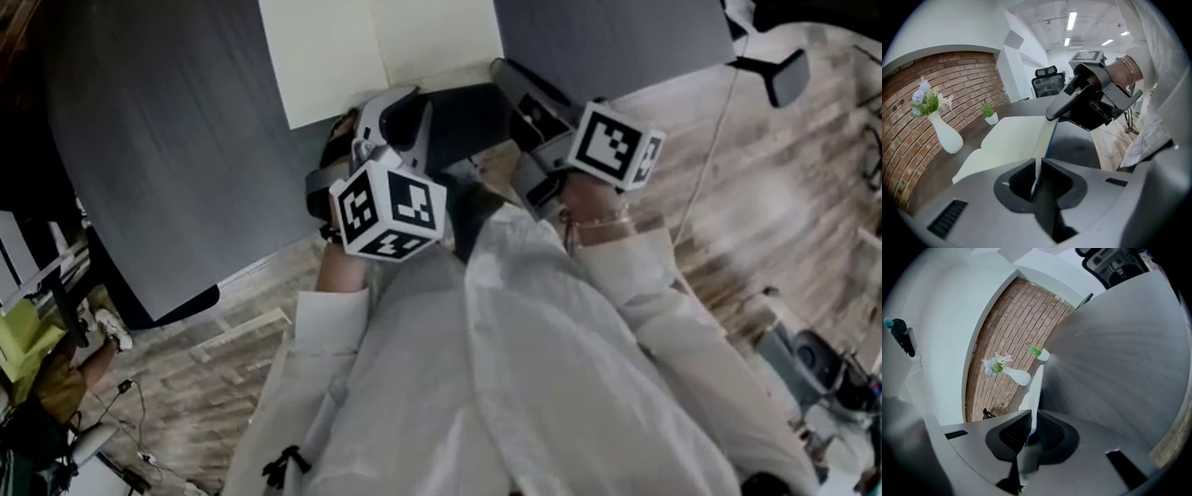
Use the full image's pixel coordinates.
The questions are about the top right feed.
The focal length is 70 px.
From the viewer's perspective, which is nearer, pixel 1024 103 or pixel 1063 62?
pixel 1024 103

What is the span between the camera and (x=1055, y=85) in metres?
1.04

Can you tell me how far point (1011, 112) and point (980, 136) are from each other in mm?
226

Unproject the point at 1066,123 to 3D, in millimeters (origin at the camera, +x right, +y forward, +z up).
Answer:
(95, 231, 2)

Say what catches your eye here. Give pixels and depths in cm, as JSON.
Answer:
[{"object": "office chair", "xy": [1046, 80], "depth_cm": 105.6}, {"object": "small potted plant", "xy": [991, 116], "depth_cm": 33.4}]

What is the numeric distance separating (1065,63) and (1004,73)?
4.54 meters

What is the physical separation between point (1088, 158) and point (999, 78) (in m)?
1.18

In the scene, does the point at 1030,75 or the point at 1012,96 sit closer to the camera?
the point at 1012,96

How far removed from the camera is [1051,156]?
0.494 ft

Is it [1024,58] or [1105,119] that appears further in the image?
[1024,58]

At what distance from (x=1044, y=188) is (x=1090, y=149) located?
124 millimetres

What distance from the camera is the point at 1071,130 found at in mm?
202

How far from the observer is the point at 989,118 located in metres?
0.33

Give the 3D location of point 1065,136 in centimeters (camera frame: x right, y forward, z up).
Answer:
(7.5, 19.0, -3.2)

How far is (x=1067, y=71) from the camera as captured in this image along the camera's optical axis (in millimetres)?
3707

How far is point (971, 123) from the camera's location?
49.2cm

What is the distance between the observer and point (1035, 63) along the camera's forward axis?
6.665 ft

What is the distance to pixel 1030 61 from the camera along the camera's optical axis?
1.70 m
